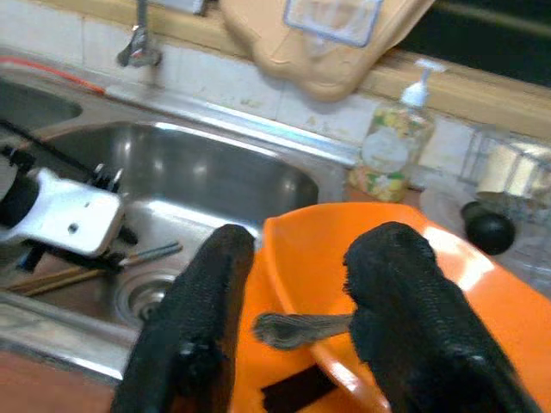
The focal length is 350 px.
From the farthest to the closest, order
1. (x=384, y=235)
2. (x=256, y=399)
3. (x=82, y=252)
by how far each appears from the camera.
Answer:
(x=82, y=252) > (x=256, y=399) > (x=384, y=235)

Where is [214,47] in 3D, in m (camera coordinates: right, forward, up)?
(-0.102, 0.584, 0.264)

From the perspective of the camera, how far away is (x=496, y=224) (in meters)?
0.349

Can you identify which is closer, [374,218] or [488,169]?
[374,218]

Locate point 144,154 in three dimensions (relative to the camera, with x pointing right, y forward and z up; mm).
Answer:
(-206, 546, 78)

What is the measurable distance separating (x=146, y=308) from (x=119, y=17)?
493 mm

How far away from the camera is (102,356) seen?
18.6cm

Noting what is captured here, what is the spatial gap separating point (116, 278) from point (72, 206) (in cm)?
23.6

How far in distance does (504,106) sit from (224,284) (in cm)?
60.6

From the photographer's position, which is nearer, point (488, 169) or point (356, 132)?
point (488, 169)

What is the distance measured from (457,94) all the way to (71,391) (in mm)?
589

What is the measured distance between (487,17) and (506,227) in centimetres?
39.6

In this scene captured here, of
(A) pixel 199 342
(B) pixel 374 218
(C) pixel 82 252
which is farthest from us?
(B) pixel 374 218

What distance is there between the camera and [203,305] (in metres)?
0.066

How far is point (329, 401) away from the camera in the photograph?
7.27 inches

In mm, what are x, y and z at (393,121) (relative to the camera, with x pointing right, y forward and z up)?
(151, 444, 105)

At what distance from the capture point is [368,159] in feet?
1.557

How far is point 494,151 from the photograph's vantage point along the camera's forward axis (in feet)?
1.555

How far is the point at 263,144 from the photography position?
0.554 meters

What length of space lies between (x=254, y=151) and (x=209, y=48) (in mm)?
206

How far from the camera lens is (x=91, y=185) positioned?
0.273 m

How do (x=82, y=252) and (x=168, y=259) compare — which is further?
(x=168, y=259)

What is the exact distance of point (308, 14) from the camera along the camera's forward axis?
48.4 centimetres
